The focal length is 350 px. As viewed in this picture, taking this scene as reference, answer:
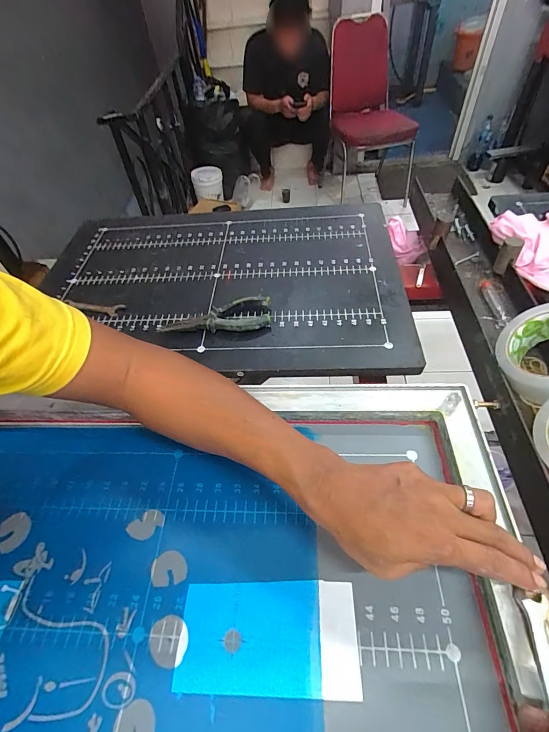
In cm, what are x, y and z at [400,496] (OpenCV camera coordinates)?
(9.7, 10.0, 27.0)

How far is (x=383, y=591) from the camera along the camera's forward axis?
29.3cm

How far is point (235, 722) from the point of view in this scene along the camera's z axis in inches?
9.95

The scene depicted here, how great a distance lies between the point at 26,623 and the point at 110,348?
0.247 metres

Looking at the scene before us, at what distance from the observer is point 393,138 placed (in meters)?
2.024

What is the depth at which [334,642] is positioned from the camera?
277 mm

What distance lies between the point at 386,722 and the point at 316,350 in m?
0.349

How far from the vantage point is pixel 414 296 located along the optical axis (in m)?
0.567

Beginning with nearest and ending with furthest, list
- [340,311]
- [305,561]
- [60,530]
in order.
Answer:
1. [305,561]
2. [60,530]
3. [340,311]

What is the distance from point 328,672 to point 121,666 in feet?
0.534

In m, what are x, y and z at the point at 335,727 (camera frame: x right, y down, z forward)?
(0.043, 0.255, 0.248)

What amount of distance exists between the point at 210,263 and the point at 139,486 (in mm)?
387

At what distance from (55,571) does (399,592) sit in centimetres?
30.8

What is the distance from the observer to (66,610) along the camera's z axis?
304mm

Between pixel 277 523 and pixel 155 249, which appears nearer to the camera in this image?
pixel 277 523

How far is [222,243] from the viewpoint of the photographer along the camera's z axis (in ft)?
2.123

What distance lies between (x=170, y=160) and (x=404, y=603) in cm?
256.1

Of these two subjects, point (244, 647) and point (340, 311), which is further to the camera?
point (340, 311)

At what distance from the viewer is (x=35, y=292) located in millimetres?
299

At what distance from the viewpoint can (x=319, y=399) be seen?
15.11 inches

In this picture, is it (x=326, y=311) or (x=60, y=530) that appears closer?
(x=60, y=530)

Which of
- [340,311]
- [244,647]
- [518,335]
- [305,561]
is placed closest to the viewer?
[244,647]

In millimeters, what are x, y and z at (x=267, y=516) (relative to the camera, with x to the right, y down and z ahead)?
(-7, 145, 338)
